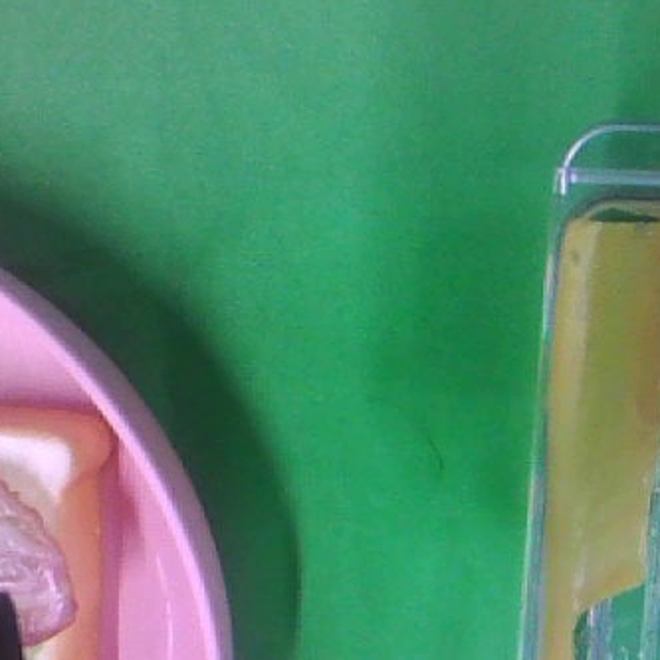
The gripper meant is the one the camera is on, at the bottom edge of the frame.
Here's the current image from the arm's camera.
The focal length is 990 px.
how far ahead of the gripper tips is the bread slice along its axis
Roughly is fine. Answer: 10 centimeters ahead.
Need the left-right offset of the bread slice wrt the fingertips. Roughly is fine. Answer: About 7 centimeters left.
